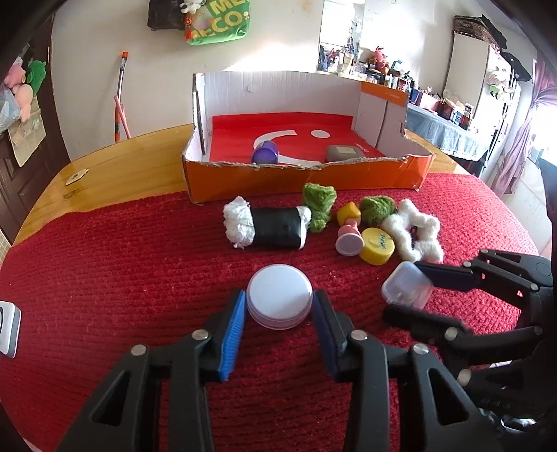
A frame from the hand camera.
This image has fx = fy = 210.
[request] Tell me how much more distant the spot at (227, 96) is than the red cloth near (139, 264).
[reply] 0.137 m.
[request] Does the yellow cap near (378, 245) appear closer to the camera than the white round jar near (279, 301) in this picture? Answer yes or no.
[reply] No.
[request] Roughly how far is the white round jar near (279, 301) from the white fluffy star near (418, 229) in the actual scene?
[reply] 0.138 m.
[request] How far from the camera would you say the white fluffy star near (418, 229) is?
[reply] 0.160 m.
